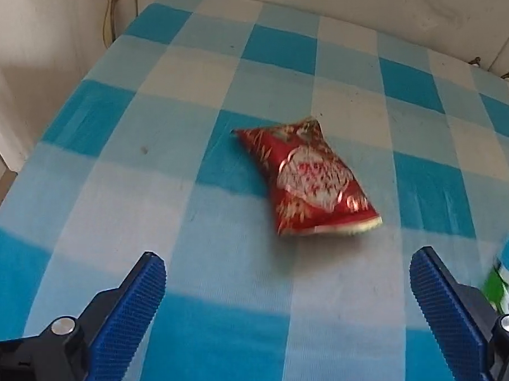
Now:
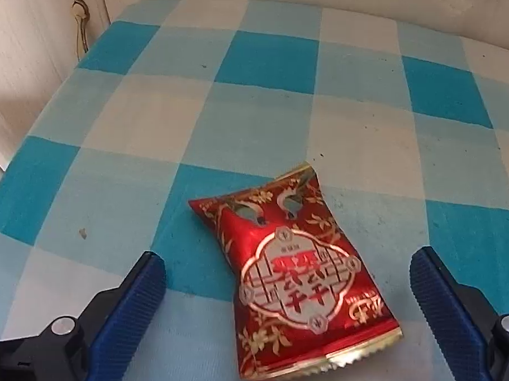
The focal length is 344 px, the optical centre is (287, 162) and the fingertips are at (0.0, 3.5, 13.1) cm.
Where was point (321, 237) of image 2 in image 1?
[326, 156]
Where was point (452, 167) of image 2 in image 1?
[413, 134]
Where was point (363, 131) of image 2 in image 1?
[350, 103]
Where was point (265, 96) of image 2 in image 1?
[279, 72]
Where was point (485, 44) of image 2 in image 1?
[445, 56]
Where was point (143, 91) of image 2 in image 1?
[187, 58]
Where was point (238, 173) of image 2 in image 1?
[265, 119]
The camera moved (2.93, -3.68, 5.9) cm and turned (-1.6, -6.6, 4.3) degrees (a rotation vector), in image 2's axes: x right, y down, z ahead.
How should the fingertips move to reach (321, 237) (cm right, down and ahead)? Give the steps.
Match in image 1: (326, 156)
Lens distortion: small
Corrected for the turn = (326, 156) rotated by (1.6, 6.6, -4.3) degrees = (366, 142)
Parallax in y = 142 − 237 = -95 px
Pixels from centre = 142 − 162 = -20 px
Depth = (focal length × move down − pixels from centre × move ahead) ÷ parallax = (344 × (-3.68) − (-20) × 5.9) ÷ (-95) = (-1265.92 − (-118)) ÷ (-95) = -1147.92 ÷ (-95) = 12.1 cm
Right of the camera = (x − centre x) × depth ÷ focal length = (321 − 287) × 12.1 ÷ 344 = 1.2 cm
Down from the camera = (y − centre y) × depth ÷ focal length = (237 − 162) × 12.1 ÷ 344 = 2.6 cm
From the fingertips = (right, down, depth) − fingertips = (1.2, 2.6, 12.1) − (0.0, 3.5, 13.1) = (1.2, -0.9, -1.0) cm
Would the fingertips close on that exact spot? maybe
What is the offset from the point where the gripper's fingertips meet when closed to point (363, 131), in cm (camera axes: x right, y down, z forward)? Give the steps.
Match in image 1: (350, 103)
Lens distortion: small
Corrected for the turn = (350, 103) rotated by (1.6, 6.6, -4.3) degrees = (387, 85)
Parallax in y = 85 − 131 = -46 px
Pixels from centre = 85 − 162 = -77 px
Depth = (focal length × move down − pixels from centre × move ahead) ÷ parallax = (344 × (-3.68) − (-77) × 5.9) ÷ (-46) = (-1265.92 − (-454.3)) ÷ (-46) = -811.62 ÷ (-46) = 17.6 cm
Right of the camera = (x − centre x) × depth ÷ focal length = (363 − 287) × 17.6 ÷ 344 = 3.9 cm
Down from the camera = (y − centre y) × depth ÷ focal length = (131 − 162) × 17.6 ÷ 344 = -1.6 cm
From the fingertips = (right, down, depth) − fingertips = (3.9, -1.6, 17.6) − (0.0, 3.5, 13.1) = (3.9, -5.1, 4.5) cm
Would the fingertips close on that exact spot? no
